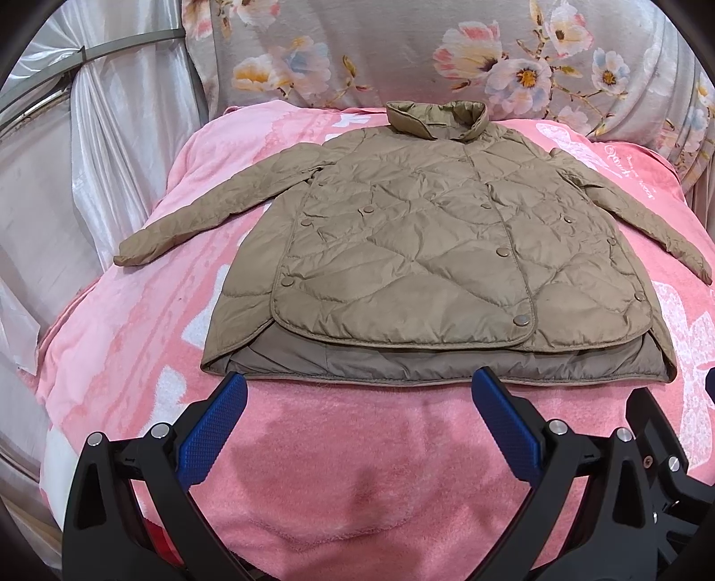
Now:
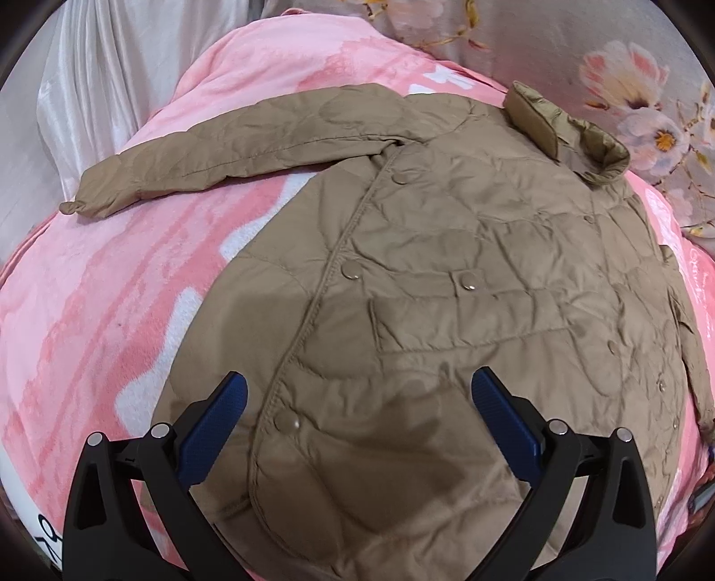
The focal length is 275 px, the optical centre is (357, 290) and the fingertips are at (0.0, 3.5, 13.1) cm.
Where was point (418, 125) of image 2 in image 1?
[329, 156]
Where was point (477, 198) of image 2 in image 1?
[370, 177]
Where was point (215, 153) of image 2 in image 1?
[216, 208]
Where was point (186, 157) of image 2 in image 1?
[198, 214]
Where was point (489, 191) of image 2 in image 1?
[377, 172]
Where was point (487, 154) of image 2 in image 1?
[376, 155]
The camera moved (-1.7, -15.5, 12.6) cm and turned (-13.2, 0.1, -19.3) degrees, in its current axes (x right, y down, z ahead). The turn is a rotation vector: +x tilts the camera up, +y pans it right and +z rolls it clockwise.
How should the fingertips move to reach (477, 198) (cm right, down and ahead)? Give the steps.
In image 1: (370, 177)
Lens distortion: noticeable, but triangulation still works here
Without the rotation = (370, 177) rotated by (13.2, -0.1, 19.3) degrees = (424, 108)
Shift in y = 108 − 198 = -90 px
Pixels from centre = 108 − 290 = -182 px
Depth = (focal length × move down − pixels from centre × move ahead) / shift = (275 × (-15.5) − (-182) × 12.6) / (-90) = (-4262.5 − (-2293.2)) / (-90) = -1969.3 / (-90) = 21.9 cm
Right of the camera ≈ 10.8 cm
Down from the camera ≈ -8.2 cm
From the fingertips = (right, down, depth) − fingertips = (10.8, -8.2, 21.9) − (0.0, 3.5, 13.1) = (10.8, -11.7, 8.8) cm
Would the fingertips close on that exact spot? no
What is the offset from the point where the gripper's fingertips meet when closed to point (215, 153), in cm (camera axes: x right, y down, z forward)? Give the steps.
In image 1: (216, 208)
Lens distortion: noticeable, but triangulation still works here
Without the rotation = (216, 208) rotated by (13.2, -0.1, 19.3) degrees = (249, 83)
Shift in y = 83 − 153 = -70 px
Pixels from centre = 83 − 290 = -207 px
Depth = (focal length × move down − pixels from centre × move ahead) / shift = (275 × (-15.5) − (-207) × 12.6) / (-70) = (-4262.5 − (-2608.2)) / (-70) = -1654.3 / (-70) = 23.6 cm
Right of the camera ≈ -15.0 cm
Down from the camera ≈ -14.4 cm
From the fingertips = (right, down, depth) − fingertips = (-15.0, -14.4, 23.6) − (0.0, 3.5, 13.1) = (-15.0, -17.9, 10.5) cm
Would the fingertips close on that exact spot? no
